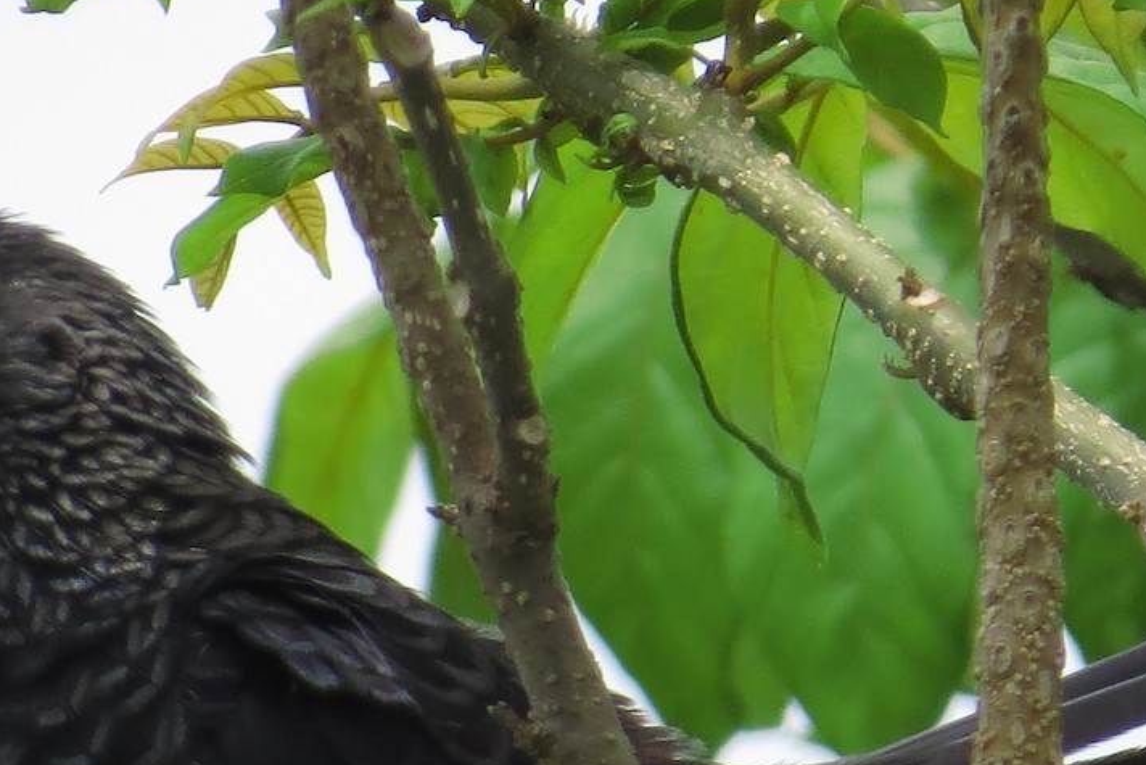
The distance of the green leaf at (x=770, y=300) from pixel (x=71, y=475) is about 13.6 cm.
From the viewpoint of this photo, the green leaf at (x=770, y=300) is 45.6 cm away.
When pixel (x=729, y=137) and pixel (x=1100, y=566) are compared by distance to the camera, the closer is pixel (x=729, y=137).
